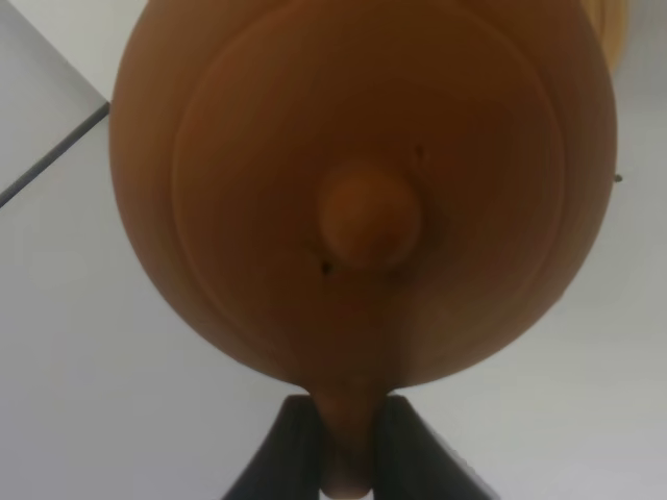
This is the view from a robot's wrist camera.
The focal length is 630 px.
(1) What depth would a depth sensor at the camera report for the surface at (231,428)?
(A) 0.620 metres
(B) 0.217 metres
(C) 1.047 metres
(D) 0.367 metres
Solution: D
(2) What depth would a depth sensor at the camera report for the surface at (226,400)?
(A) 2.675 metres
(B) 0.707 metres
(C) 1.376 metres
(D) 0.364 metres
Solution: D
(3) What depth would a depth sensor at the camera report for the surface at (151,459)?
(A) 0.654 metres
(B) 2.175 metres
(C) 1.193 metres
(D) 0.358 metres
Solution: D
(4) What depth would a depth sensor at the camera report for the surface at (620,392)?
(A) 0.147 metres
(B) 0.291 metres
Solution: B
(5) What depth would a depth sensor at the camera report for the surface at (205,428)?
(A) 0.706 metres
(B) 0.365 metres
Solution: B
(6) What depth would a depth sensor at the camera report for the surface at (478,414)?
(A) 0.178 metres
(B) 0.343 metres
(C) 0.660 metres
Solution: B
